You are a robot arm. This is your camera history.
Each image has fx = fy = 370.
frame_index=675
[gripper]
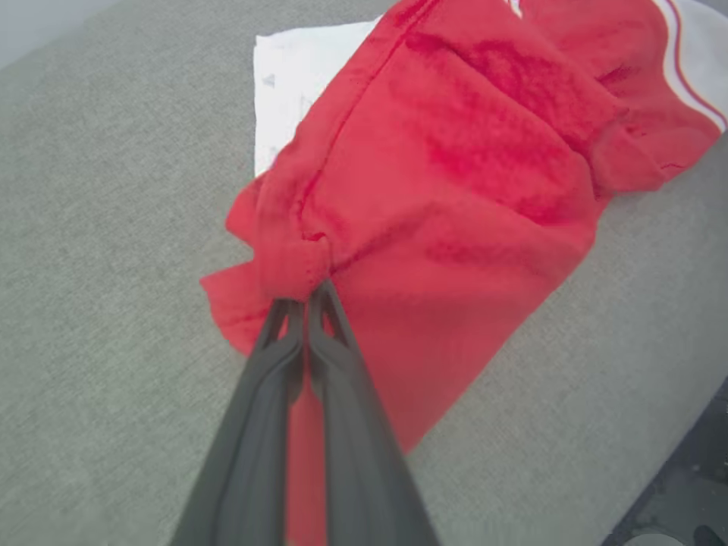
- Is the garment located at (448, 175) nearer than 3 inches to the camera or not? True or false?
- False.
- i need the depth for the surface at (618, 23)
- 9.1 inches.
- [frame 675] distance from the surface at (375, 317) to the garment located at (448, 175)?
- 3.2 inches.
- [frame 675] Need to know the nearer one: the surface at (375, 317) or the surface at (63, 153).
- The surface at (375, 317).
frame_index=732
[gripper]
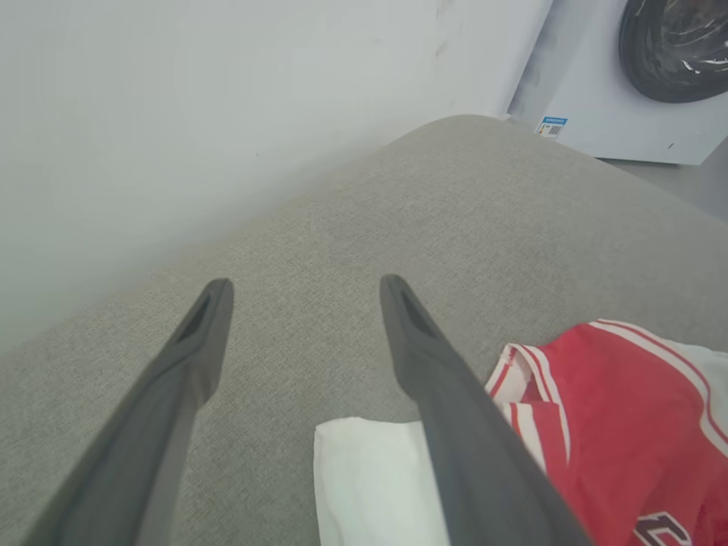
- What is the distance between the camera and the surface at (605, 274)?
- 14.1 inches.
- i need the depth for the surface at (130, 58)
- 12.3 inches.
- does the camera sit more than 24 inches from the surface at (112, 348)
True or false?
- False.
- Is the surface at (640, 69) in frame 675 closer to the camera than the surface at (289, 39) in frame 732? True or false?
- True.
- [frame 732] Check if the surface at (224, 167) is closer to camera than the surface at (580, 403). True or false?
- False.
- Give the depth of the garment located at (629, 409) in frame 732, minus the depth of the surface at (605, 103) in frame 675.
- 2.2 inches.
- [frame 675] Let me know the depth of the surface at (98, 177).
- 8.2 inches.
